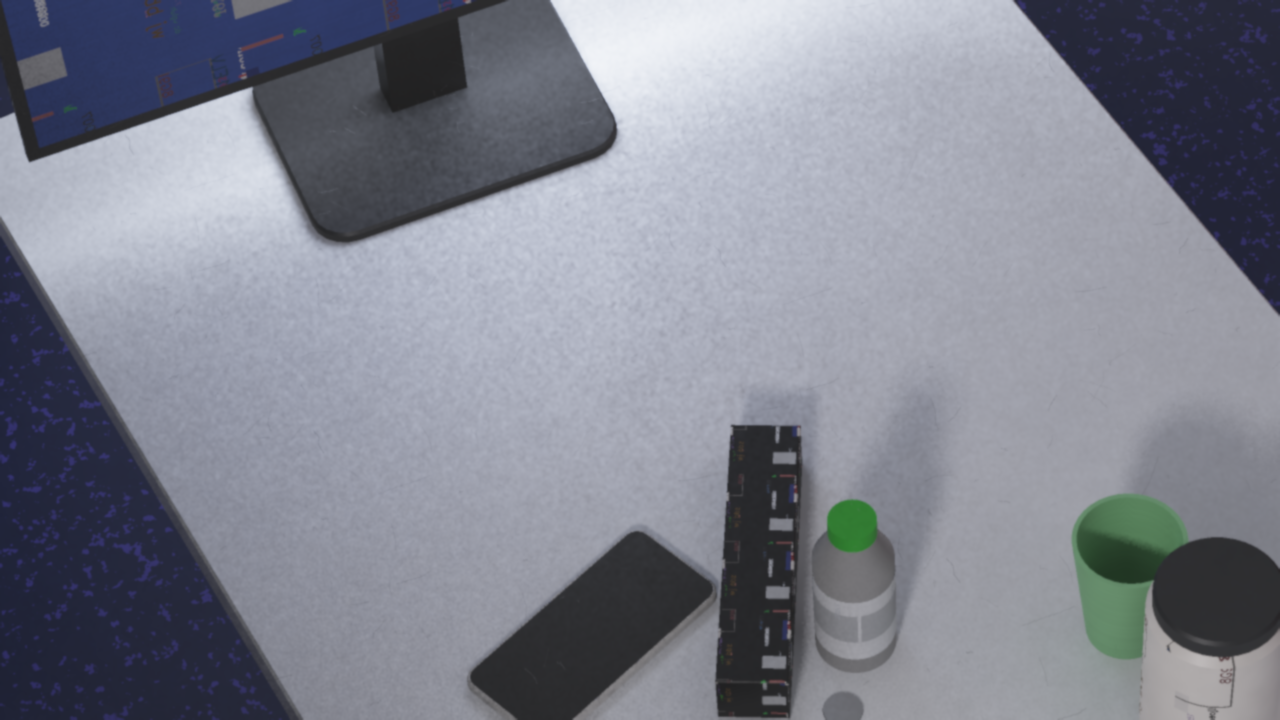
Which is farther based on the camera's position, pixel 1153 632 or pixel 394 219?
pixel 394 219

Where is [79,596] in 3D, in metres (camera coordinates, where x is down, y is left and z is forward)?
(0.201, 0.476, 3.604)

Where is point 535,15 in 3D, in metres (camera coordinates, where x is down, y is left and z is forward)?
(-0.240, 0.073, 2.951)

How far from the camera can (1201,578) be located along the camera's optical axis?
8.101 ft

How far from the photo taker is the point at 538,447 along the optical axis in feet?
8.958

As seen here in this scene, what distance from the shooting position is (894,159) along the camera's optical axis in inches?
112.73

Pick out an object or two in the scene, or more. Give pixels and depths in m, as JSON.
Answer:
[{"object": "phone", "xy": [593, 633], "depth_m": 2.628}, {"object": "bottle", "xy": [854, 590], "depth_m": 2.539}]

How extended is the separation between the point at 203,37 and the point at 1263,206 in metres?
1.332

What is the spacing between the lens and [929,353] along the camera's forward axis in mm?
2759

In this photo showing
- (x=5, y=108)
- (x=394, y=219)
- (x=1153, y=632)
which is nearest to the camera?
(x=1153, y=632)

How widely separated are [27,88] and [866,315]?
22.23 inches

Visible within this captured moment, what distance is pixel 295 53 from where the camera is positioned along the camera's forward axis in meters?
2.807

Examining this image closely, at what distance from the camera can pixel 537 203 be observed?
9.376 ft

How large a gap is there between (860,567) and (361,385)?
40.8cm

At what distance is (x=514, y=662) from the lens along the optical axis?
261.8 cm

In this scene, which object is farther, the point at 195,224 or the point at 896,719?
the point at 195,224

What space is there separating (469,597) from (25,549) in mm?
1064

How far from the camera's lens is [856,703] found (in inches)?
102.06
